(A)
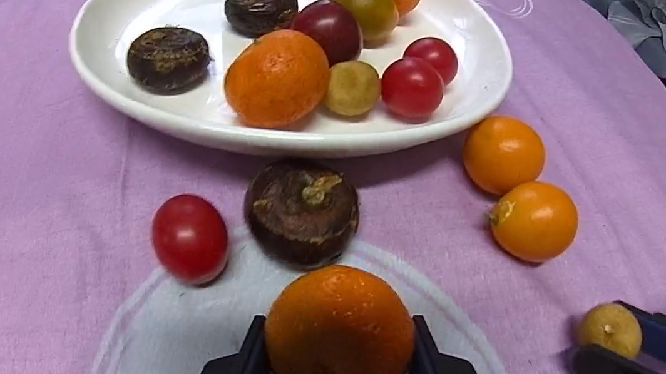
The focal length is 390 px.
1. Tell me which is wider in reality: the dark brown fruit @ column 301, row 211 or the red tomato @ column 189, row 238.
dark brown fruit
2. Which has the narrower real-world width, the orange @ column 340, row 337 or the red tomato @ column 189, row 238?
red tomato
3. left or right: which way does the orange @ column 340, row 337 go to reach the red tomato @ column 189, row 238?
left
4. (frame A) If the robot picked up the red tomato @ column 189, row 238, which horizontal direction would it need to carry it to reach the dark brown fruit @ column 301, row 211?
right
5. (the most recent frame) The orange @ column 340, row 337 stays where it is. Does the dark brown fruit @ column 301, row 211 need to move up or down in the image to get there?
down
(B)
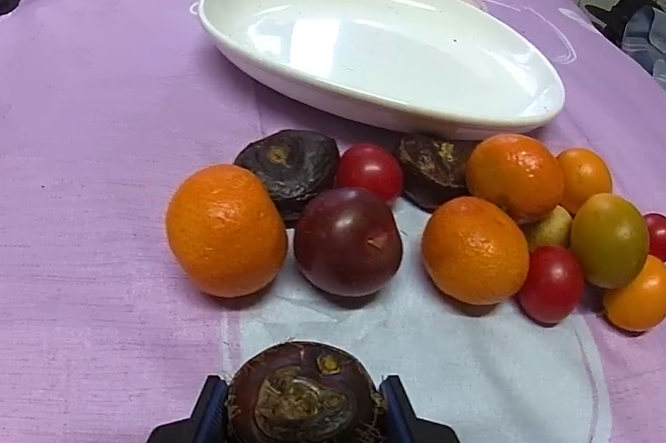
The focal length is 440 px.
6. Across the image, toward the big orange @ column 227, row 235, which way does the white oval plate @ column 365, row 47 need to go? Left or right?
left
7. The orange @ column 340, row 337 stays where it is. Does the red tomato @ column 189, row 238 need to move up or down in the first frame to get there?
down
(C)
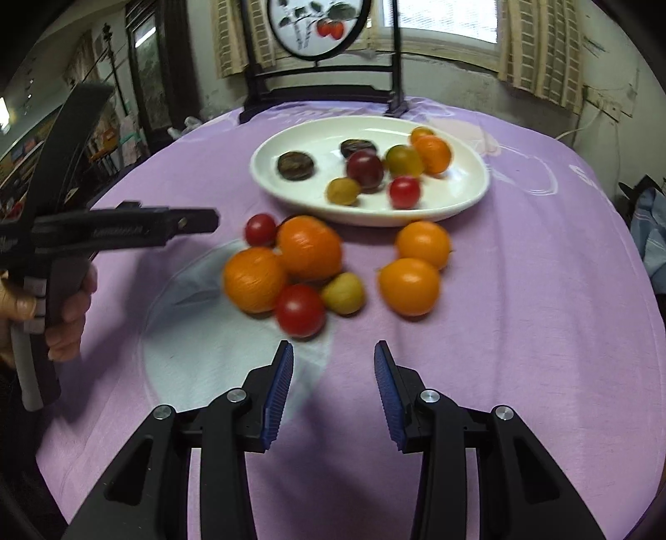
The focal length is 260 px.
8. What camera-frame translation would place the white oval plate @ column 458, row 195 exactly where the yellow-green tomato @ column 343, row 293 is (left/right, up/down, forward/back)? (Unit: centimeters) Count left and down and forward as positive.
(+11.9, +9.4, -7.5)
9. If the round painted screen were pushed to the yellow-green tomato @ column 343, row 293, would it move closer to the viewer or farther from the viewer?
closer
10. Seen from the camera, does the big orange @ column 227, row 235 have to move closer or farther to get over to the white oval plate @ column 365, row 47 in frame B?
farther
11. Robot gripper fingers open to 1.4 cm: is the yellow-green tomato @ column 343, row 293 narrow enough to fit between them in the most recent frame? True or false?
false
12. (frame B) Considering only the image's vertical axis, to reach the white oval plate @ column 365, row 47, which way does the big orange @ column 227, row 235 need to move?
up
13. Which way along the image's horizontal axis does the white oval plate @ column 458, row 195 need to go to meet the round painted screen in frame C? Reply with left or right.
left
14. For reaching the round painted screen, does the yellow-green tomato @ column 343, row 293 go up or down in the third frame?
up
